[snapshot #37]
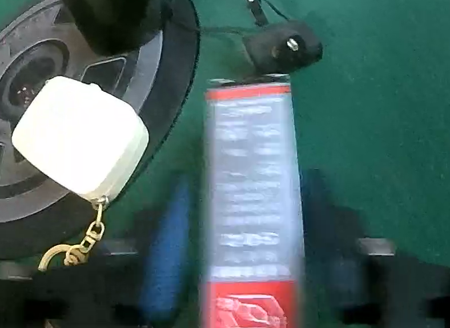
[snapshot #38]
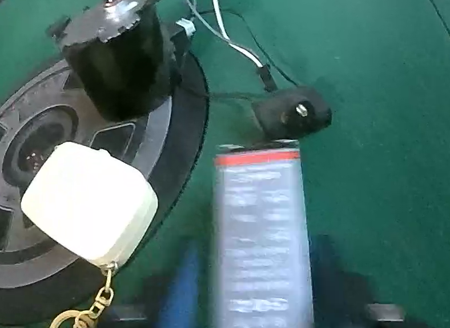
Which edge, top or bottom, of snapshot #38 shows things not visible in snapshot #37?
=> top
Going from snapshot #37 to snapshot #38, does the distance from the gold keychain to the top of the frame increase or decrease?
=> increase
